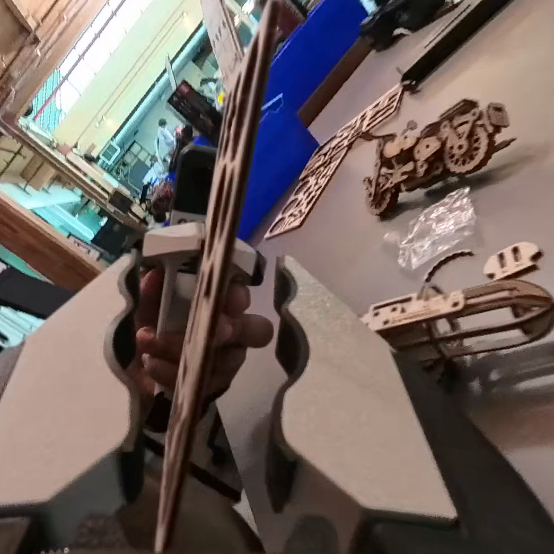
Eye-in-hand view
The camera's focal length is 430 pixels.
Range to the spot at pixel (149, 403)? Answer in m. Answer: 0.291 metres.
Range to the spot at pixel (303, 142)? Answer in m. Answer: 0.711 metres.
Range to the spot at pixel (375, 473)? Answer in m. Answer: 0.069 metres.
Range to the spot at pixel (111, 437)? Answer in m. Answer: 0.067 metres.
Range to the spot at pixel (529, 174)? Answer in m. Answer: 0.303 metres.
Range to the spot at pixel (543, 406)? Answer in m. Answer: 0.195 metres.
